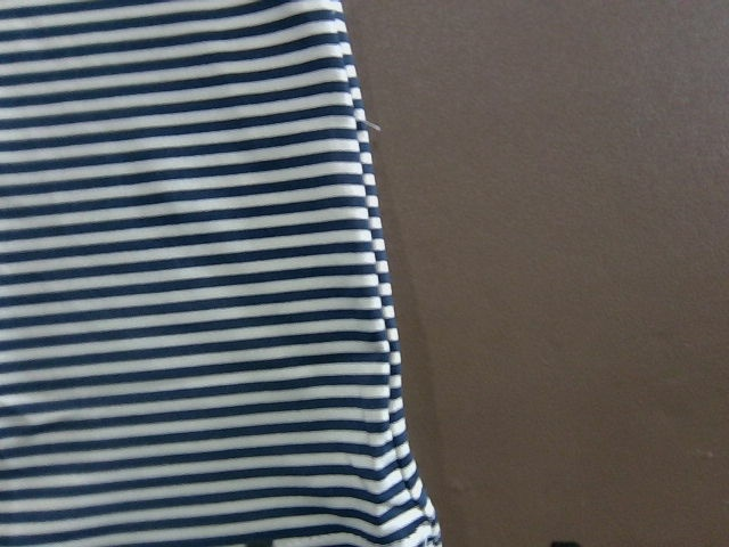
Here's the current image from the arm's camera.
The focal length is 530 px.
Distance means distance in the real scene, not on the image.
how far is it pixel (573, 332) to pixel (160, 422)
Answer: 123 mm
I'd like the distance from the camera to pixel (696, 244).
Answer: 158 mm
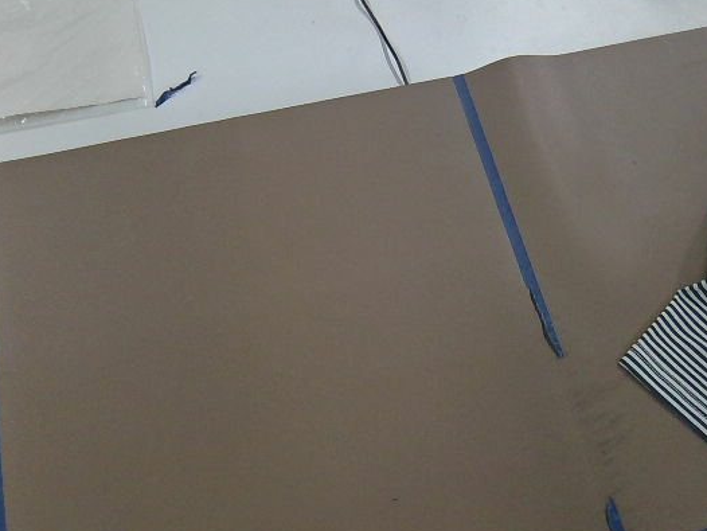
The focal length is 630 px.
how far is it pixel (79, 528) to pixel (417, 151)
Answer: 368 mm
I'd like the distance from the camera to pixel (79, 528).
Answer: 418 mm
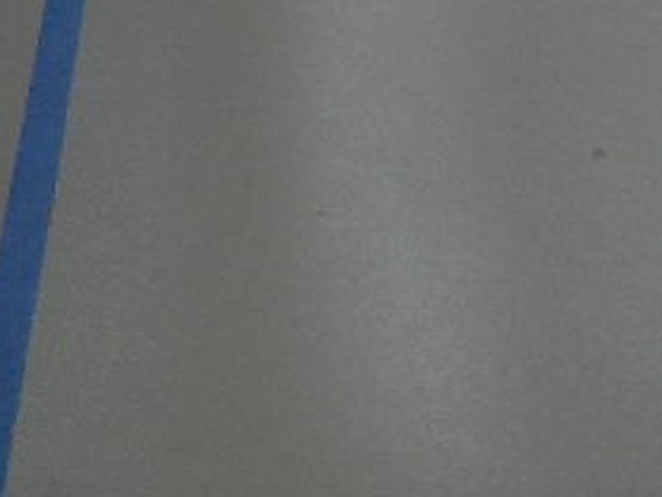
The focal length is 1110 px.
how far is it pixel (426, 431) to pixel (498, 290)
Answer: 34 mm
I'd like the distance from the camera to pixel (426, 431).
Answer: 203 mm
